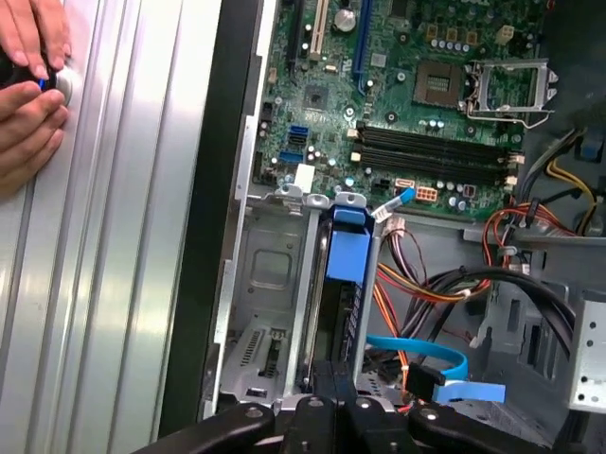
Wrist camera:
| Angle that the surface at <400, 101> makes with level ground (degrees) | 2° |
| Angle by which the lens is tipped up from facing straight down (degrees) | 1° |
